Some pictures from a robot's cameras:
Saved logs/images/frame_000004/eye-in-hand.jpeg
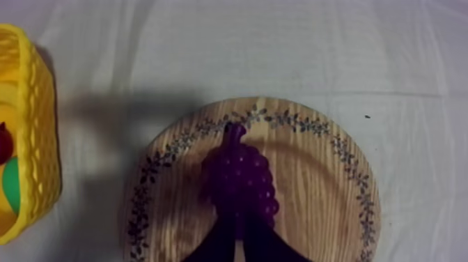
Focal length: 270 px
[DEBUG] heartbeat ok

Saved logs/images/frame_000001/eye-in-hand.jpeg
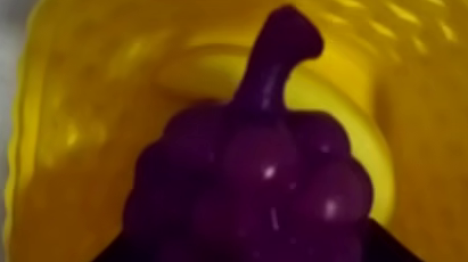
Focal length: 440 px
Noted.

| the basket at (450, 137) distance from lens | 19 centimeters. |
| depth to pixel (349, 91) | 24 centimeters. |
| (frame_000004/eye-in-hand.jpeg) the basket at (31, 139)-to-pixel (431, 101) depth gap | 14 centimeters. |
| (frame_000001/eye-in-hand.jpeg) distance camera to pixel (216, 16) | 21 centimeters. |
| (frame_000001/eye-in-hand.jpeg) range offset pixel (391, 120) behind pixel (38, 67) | 7 centimeters. |
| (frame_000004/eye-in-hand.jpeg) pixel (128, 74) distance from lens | 31 centimeters. |
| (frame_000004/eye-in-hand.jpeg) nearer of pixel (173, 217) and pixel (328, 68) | Pixel (173, 217). |
